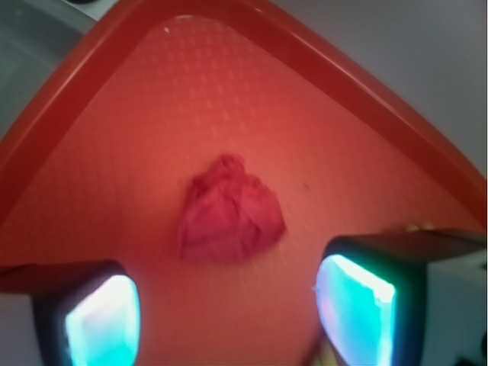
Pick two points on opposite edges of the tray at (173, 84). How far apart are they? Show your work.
Physical span ≈ 18.3 cm
Edges: (142, 314), (344, 55)
Span in pixels = √((344 − 142)² + (314 − 55)²) = 328 px
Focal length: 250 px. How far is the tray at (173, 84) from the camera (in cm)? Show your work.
Depth = focal length × physical span / span in pixels = 250 × 18.3 / 328 = 13.9 cm
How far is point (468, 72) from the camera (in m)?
0.158
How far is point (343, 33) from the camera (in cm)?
14.8
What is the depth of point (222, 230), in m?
0.098
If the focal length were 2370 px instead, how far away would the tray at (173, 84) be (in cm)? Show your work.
Depth = focal length × physical span / span in pixels = 2370 × 18.3 / 328 = 132.2 cm
